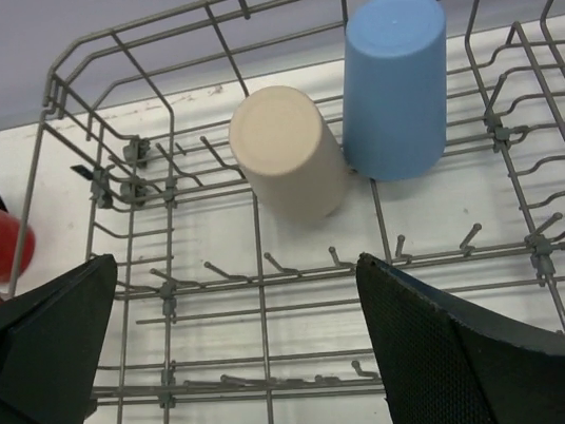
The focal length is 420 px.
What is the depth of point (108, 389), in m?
0.395
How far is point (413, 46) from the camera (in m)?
0.250
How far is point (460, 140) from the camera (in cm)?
38.1
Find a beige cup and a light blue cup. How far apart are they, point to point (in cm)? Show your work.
Beige cup: pixel (286, 150), depth ≈ 25.7 cm
Light blue cup: pixel (395, 34), depth ≈ 25.8 cm
Offset in the image plane ≈ 10.0 cm
Depth offset = 25.8 − 25.7 = 0.1 cm
Straight-line distance = √(offset in the image plane² + depth offset²) = √(10.0² + 0.1²) = 10.0 cm
